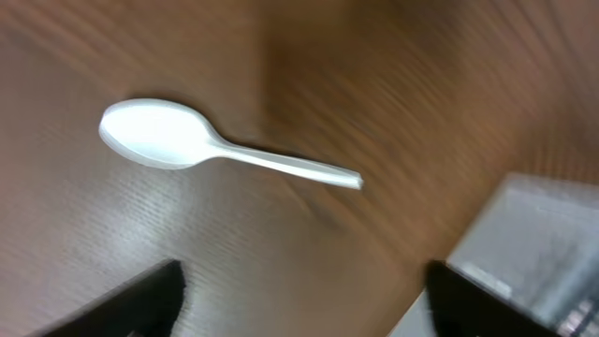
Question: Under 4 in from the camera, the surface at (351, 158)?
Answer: no

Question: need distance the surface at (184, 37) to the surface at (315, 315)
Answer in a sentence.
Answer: I'd say 8.7 in.

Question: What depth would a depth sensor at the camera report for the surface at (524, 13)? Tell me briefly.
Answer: Estimated at 8.6 in.

